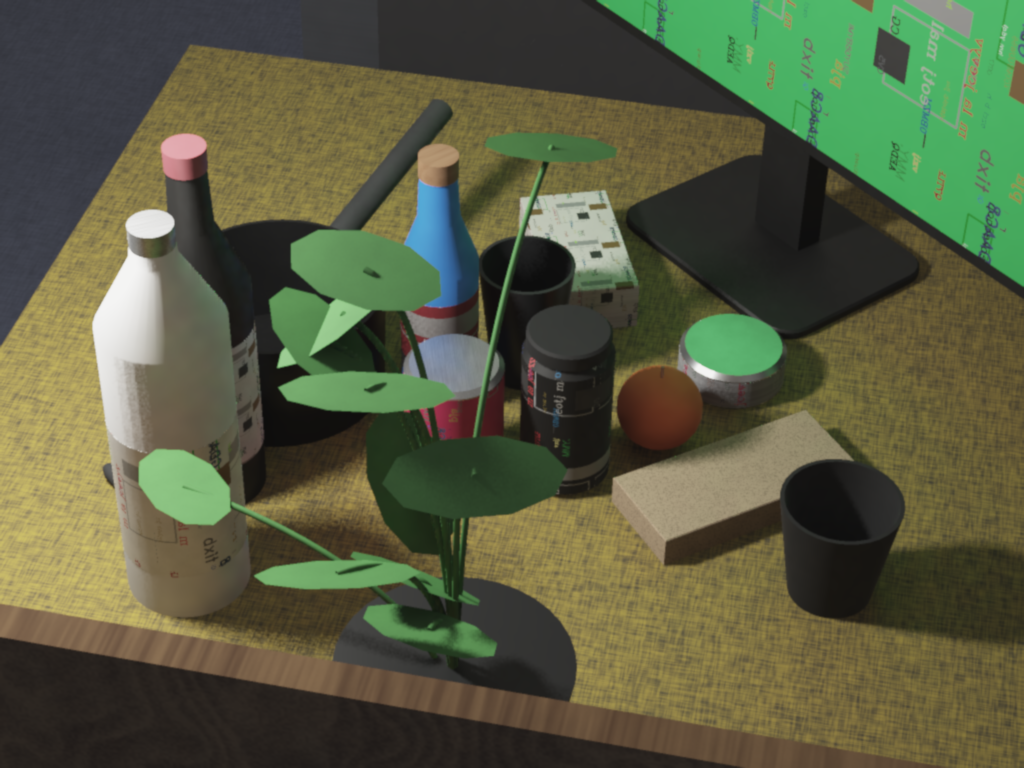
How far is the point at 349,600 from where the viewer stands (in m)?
1.561

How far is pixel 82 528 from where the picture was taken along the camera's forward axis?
1612 millimetres

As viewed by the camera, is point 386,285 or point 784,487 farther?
point 784,487

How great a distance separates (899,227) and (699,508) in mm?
437

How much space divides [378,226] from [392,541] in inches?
15.44

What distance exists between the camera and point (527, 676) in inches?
52.27

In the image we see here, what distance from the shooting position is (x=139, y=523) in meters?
1.495

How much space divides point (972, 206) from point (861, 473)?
24.4 cm

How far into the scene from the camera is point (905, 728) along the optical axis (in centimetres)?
147.7

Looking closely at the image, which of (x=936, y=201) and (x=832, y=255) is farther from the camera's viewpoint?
(x=832, y=255)

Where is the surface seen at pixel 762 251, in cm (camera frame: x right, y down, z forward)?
(21.4, -11.3, 187.0)

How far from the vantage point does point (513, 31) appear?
3.171 m

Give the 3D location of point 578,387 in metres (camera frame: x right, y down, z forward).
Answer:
(0.048, 0.003, 1.573)

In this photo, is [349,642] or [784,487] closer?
[349,642]

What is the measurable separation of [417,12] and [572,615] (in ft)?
5.866

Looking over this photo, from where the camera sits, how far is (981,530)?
5.333ft

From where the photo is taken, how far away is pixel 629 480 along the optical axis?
1.624m
